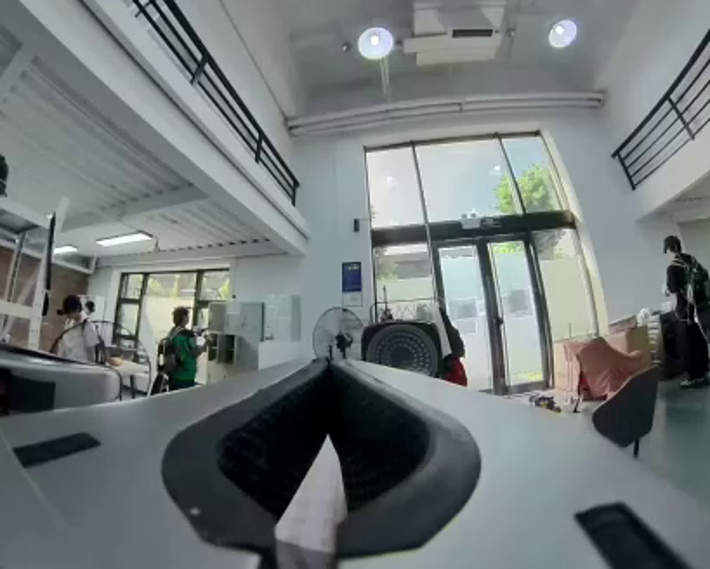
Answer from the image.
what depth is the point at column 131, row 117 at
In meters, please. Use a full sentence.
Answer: Measured from the camera, the point at column 131, row 117 is 1.054 m away.
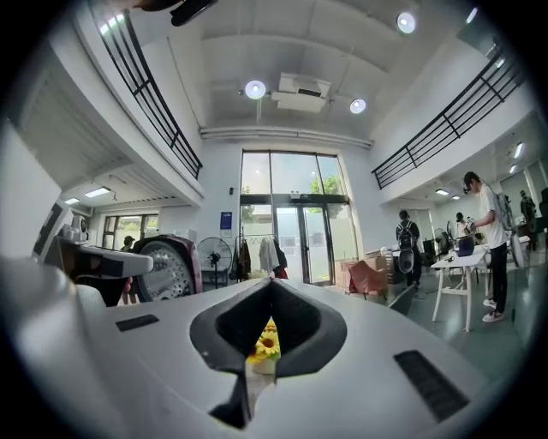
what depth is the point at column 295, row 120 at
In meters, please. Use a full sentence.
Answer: Measured from the camera, the point at column 295, row 120 is 4.017 m away.
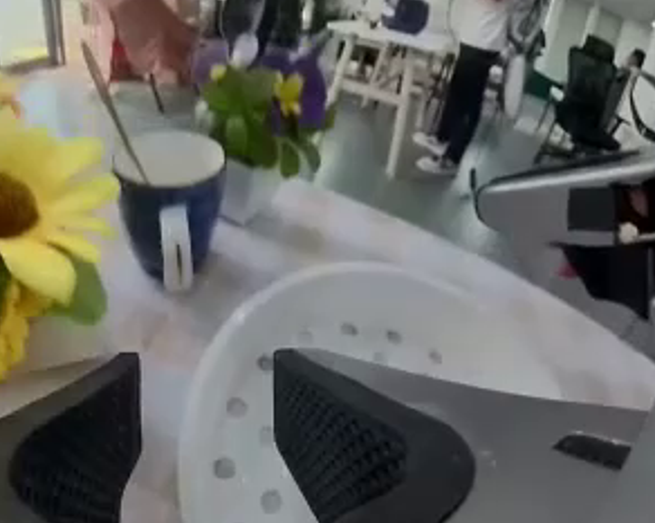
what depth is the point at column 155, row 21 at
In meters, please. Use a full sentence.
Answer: Measured from the camera, the point at column 155, row 21 is 1.530 m away.
